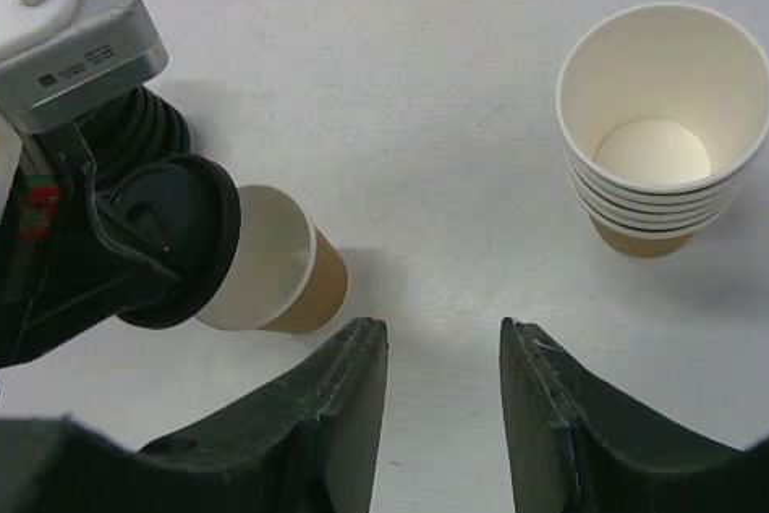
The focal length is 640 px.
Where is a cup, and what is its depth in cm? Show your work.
Pixel: (287, 282)
Endpoints: (264, 329), (302, 210)
Size in the image = √((302 - 264)² + (329 - 210)²) = 125 px
Actual size ≈ 6.9 cm
Distance from the camera = focal length · actual size / size in the image = 640 · 6.9 / 125 = 35.3 cm
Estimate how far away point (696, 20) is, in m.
0.27
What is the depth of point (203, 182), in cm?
30.0
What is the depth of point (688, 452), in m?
0.07
